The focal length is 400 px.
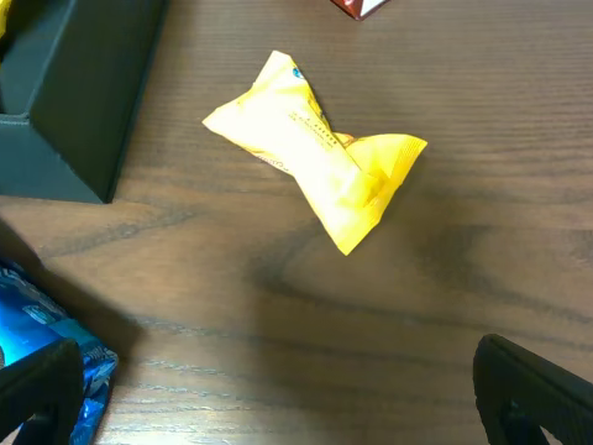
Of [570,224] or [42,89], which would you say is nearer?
[42,89]

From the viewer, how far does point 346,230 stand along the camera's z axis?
0.639 ft

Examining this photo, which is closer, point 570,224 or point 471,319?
point 471,319

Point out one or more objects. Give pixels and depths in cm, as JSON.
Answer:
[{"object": "yellow twisted packet", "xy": [319, 142], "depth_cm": 19.5}]

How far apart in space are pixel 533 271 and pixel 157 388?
19.7 centimetres

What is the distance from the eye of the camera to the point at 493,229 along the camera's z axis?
22.2 centimetres

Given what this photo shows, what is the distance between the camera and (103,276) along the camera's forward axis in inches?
8.03

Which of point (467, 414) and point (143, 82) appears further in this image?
point (143, 82)

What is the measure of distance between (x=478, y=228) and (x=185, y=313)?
0.529 ft

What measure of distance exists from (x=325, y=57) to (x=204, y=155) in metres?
0.106

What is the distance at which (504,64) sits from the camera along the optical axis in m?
0.267

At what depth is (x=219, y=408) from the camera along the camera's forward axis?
18.3 cm

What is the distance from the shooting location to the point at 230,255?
211 mm

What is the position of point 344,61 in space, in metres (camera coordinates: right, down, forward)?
(0.031, -0.106, 0.265)

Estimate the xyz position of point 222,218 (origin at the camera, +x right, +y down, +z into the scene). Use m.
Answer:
(-0.041, -0.002, 0.219)

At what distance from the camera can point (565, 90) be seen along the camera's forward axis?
0.854 ft

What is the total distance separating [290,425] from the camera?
0.596ft

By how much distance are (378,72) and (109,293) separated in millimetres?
210
